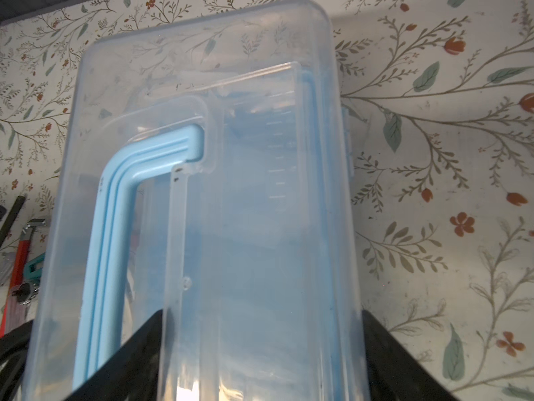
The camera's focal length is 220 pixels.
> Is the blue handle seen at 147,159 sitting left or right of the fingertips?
left
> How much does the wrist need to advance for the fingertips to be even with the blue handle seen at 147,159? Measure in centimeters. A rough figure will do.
3
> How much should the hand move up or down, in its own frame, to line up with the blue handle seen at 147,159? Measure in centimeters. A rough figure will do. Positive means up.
6
